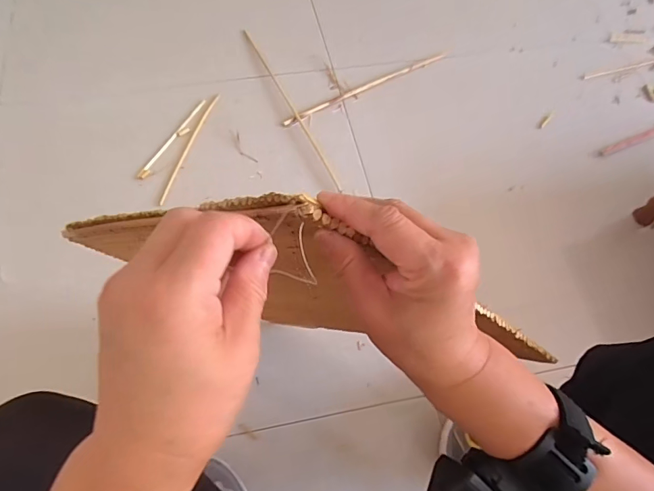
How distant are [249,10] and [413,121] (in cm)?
53.0

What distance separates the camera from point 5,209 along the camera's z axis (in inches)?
30.39

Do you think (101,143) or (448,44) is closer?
(101,143)

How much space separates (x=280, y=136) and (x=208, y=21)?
1.426ft

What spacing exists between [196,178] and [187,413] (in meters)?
0.799

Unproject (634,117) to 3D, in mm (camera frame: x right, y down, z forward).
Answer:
(749, -313, 1097)

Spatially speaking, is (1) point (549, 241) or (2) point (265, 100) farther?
(1) point (549, 241)

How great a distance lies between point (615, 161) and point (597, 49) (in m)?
0.351

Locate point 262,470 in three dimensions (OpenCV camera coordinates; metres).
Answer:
(-0.152, 0.522, 0.998)

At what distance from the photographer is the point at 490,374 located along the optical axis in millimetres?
257

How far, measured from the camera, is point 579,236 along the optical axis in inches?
44.55

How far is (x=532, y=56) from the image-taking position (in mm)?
1137

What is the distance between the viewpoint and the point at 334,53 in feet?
3.567

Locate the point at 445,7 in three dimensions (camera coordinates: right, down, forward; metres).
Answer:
(0.328, -0.664, 1.225)

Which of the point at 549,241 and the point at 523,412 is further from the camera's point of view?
the point at 549,241

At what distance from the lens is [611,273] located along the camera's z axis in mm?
1088

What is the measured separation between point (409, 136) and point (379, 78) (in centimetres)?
17.3

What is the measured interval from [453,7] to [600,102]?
1.521 feet

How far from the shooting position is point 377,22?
1176 mm

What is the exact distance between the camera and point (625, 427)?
482mm

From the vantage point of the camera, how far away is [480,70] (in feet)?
3.653

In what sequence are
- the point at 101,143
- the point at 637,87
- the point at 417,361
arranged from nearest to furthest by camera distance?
1. the point at 417,361
2. the point at 101,143
3. the point at 637,87

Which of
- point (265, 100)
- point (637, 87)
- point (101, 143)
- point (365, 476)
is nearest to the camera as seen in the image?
point (365, 476)
